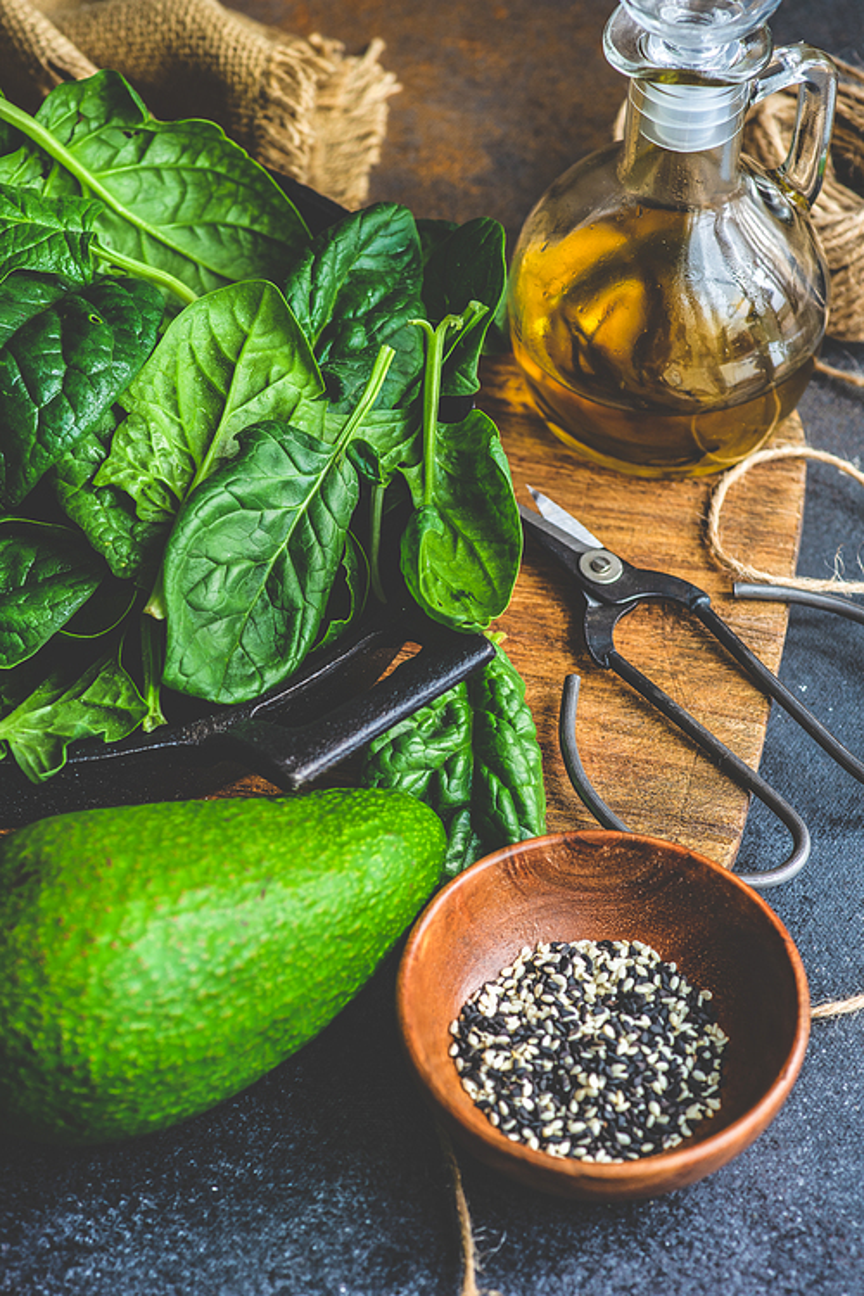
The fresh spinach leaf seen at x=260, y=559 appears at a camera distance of 42.4 cm.
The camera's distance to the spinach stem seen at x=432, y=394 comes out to 45.3 cm.
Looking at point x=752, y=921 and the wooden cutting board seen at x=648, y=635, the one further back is the wooden cutting board seen at x=648, y=635.
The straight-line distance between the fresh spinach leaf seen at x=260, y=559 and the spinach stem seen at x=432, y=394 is 7.3 cm.
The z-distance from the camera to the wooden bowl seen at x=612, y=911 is 43.1 cm.
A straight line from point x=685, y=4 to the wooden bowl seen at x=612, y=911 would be 26.1 cm long.
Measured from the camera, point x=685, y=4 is 45.8 cm away.
